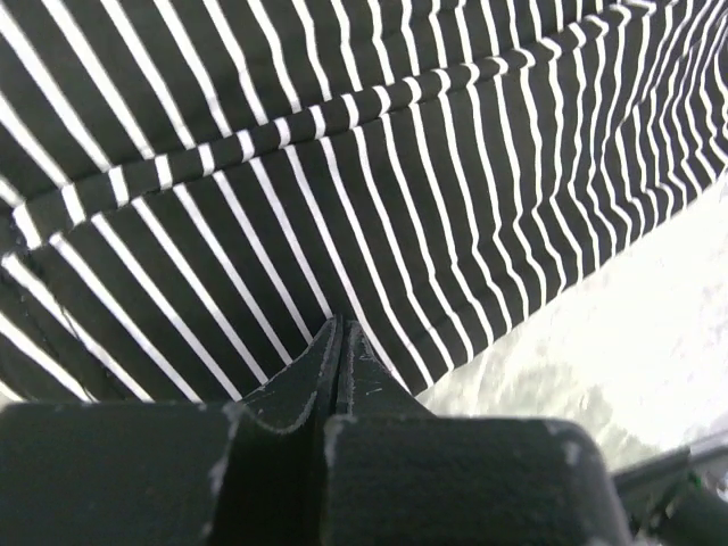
Operator: please estimate depth for the surface at (394, 122)
Robot: 134 mm.
Operator: how far between the surface at (174, 23) and the surface at (312, 48)
Robot: 34 mm.
Operator: I need to know if the surface at (87, 120) is closer than 200 mm to the camera.
Robot: Yep.
Operator: Find the distance between the surface at (312, 48) and the camera.
Robot: 118 mm.
Operator: For the surface at (191, 272) and the surface at (76, 72), which is farther from the camera?
Robot: The surface at (191, 272).
Operator: Distance between the surface at (453, 470) and the surface at (87, 120) please
Robot: 109 mm.
